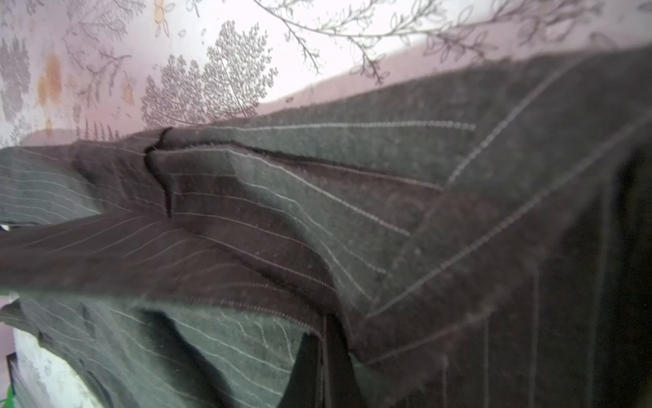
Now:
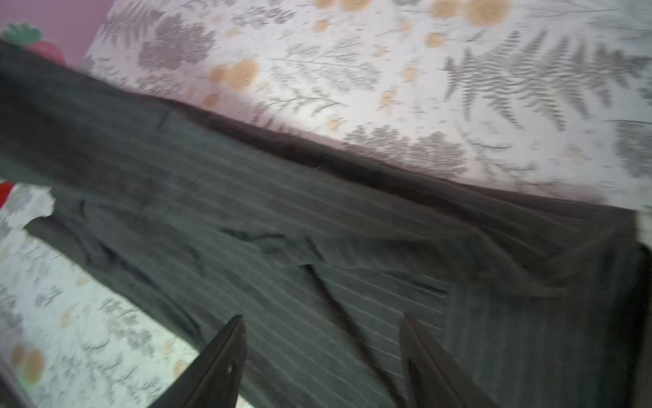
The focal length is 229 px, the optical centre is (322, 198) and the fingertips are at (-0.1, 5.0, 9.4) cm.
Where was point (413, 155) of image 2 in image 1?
[208, 88]
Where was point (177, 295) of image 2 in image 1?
[86, 361]
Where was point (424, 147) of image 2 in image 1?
[217, 64]
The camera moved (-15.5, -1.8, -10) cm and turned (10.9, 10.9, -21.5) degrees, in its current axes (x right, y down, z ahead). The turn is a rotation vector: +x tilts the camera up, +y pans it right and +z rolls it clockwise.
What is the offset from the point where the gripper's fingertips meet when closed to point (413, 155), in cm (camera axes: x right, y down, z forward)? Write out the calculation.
In image 1: (208, 88)
Lens distortion: small
Corrected for the turn = (208, 88) rotated by (-10.9, -10.9, 21.5) degrees = (205, 88)
Disparity in x = 205 − 413 = -208 px
Pixels from centre = 205 − 322 = -117 px
Depth = (focal length × move right − pixels from centre × move ahead) ÷ disparity = (229 × (-15.5) − (-117) × (-10)) ÷ (-208) = (-3549.5 − 1170) ÷ (-208) = -4719.5 ÷ (-208) = 22.7 cm
Right of the camera ≈ 9.0 cm
Down from the camera ≈ -4.0 cm
Offset = (right, down, depth) − fingertips = (9.0, -4.0, 22.7) − (-0.1, 5.0, 9.4) = (9.1, -9.0, 13.3) cm
Between the fingers? no
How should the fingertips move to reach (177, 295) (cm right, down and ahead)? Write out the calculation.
In image 1: (86, 361)
Lens distortion: small
Corrected for the turn = (86, 361) rotated by (-10.9, -10.9, 21.5) degrees = (-168, 340)
Disparity in x = -168 − 177 = -345 px
Pixels from centre = -168 − 322 = -490 px
Depth = (focal length × move right − pixels from centre × move ahead) ÷ disparity = (229 × (-15.5) − (-490) × (-10)) ÷ (-345) = (-3549.5 − 4900) ÷ (-345) = -8449.5 ÷ (-345) = 24.5 cm
Right of the camera ≈ -15.6 cm
Down from the camera ≈ 9.8 cm
Offset = (right, down, depth) − fingertips = (-15.6, 9.8, 24.5) − (-0.1, 5.0, 9.4) = (-15.5, 4.8, 15.1) cm
Between the fingers? no
